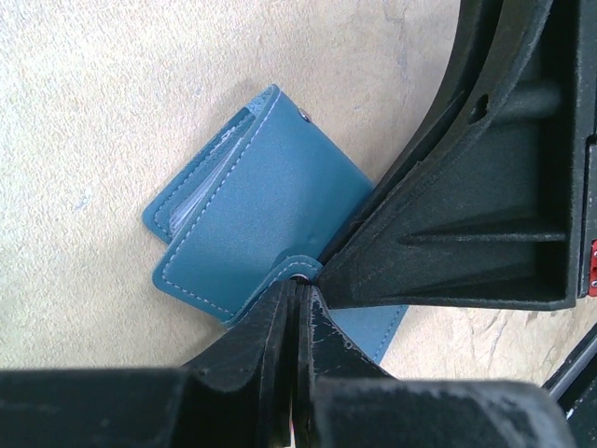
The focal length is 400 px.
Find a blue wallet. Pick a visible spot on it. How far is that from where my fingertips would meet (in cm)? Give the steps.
Where the fingertips would meet: pixel (296, 293), depth: about 14.8 cm
Blue wallet: pixel (252, 209), depth: about 14.2 cm
Forward = object depth - fingertip depth = 14.2 - 14.8 = -0.6 cm
Right of the fingertips: about -1.5 cm
Down from the fingertips: about -3.1 cm
Distance = sqrt(forward^2 + right^2 + down^2) = sqrt((-0.6)^2 + (-1.5)^2 + (-3.1)^2) = 3.5 cm
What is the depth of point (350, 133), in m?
0.183
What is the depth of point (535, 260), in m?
0.132
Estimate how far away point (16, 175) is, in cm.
12.4
